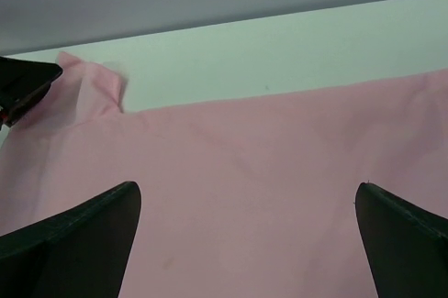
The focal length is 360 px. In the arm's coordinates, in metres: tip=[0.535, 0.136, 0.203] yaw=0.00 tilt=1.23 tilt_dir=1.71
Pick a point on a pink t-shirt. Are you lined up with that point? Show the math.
Pink t-shirt: pixel (248, 259)
Where the gripper would land if lowered vertically: (320, 227)
Error right in the image ≈ -0.068 m
Error up in the image ≈ -0.026 m
Image right, in the arm's axes = (cos(yaw), sin(yaw)) = (cos(0.00), sin(0.00)) = (1.000, 0.000)
Image up, in the arm's axes = (-sin(yaw), cos(yaw)) = (0.000, 1.000)
Move = error right · image right + error up · image up = -0.068 · (1.000, 0.000) + (-0.026) · (0.000, 1.000) = (-0.068, -0.026) m
Target = tip + move = (0.535, 0.136) + (-0.068, -0.026) = (0.467, 0.110) m
Distance to move = √((-0.068)² + (-0.026)²) = 0.073 m
Lined up (within 0.02 m)? 0.073 ≥ 0.02, so no
